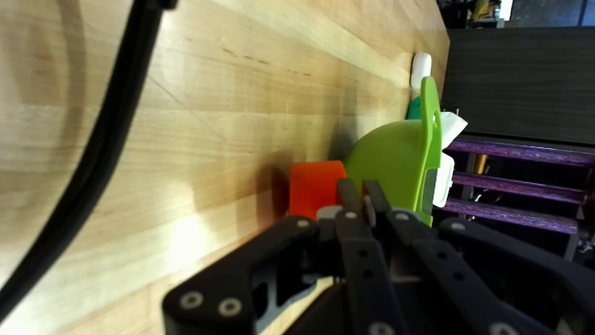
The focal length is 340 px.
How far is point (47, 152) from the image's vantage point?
111mm

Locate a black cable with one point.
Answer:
[113,130]

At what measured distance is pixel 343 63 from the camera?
32.0cm

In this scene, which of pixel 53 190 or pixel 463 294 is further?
pixel 53 190

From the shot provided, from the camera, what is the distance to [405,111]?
61.7 centimetres

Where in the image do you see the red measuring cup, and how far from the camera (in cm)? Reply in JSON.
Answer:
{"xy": [316, 185], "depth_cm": 21.5}

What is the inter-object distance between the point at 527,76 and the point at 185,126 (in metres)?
1.372

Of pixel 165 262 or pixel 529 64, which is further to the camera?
pixel 529 64

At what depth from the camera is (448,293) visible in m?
0.083

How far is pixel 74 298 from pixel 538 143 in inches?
56.83

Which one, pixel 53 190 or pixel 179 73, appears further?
pixel 179 73

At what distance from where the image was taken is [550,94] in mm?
1171

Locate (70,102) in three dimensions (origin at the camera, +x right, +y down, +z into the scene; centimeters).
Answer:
(-7.6, -2.2, 11.5)

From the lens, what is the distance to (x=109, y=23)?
4.80 inches

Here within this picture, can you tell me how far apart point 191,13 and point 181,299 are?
0.124 m

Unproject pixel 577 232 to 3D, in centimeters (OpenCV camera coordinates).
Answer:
(71.6, 16.8, 87.5)

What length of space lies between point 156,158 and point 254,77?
0.266 feet

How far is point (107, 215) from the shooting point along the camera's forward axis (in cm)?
13.3

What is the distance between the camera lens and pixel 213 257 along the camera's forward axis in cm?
19.5
